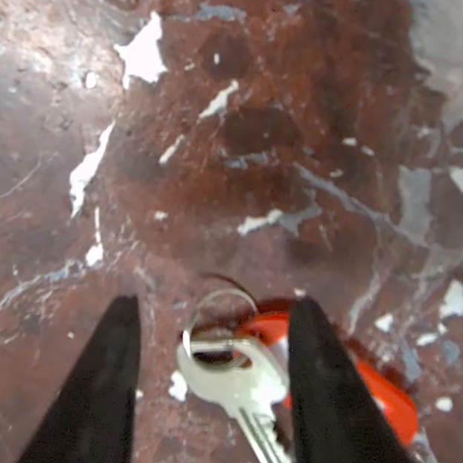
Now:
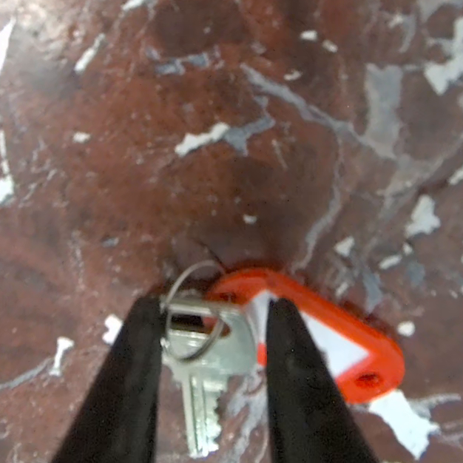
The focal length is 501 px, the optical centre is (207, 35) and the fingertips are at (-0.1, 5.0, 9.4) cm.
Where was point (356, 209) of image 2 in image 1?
[393, 289]
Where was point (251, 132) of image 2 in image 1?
[301, 218]
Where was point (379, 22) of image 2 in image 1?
[408, 133]
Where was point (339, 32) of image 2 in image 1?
[375, 140]
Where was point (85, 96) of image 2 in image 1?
[166, 183]
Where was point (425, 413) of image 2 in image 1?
out of view
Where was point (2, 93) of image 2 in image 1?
[100, 178]
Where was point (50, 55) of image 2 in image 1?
[140, 150]
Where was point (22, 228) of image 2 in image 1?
[107, 288]
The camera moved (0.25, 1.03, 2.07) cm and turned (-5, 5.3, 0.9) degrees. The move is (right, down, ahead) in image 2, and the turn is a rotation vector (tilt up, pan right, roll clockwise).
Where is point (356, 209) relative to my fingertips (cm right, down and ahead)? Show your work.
In image 1: (393, 289)
Lens distortion: small, but non-square pixels can throw off triangulation
Depth ≈ 9.4 cm
Right of the camera ≈ 2.8 cm
Down from the camera ≈ 3.1 cm
Offset = (right, down, depth) - fingertips = (2.8, 3.1, 9.4) - (-0.1, 5.0, 9.4) = (2.9, -1.9, 0.0) cm
Between the fingers? no
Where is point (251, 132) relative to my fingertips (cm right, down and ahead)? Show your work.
In image 1: (301, 218)
Lens distortion: small, but non-square pixels can throw off triangulation
Depth ≈ 8.7 cm
Right of the camera = (x - centre x) · depth / focal length = (251 - 207) · 8.7 / 501 = 0.8 cm
Down from the camera = (y - centre y) · depth / focal length = (132 - 35) · 8.7 / 501 = 1.7 cm
Offset = (right, down, depth) - fingertips = (0.8, 1.7, 8.7) - (-0.1, 5.0, 9.4) = (0.9, -3.3, -0.7) cm
Between the fingers? no
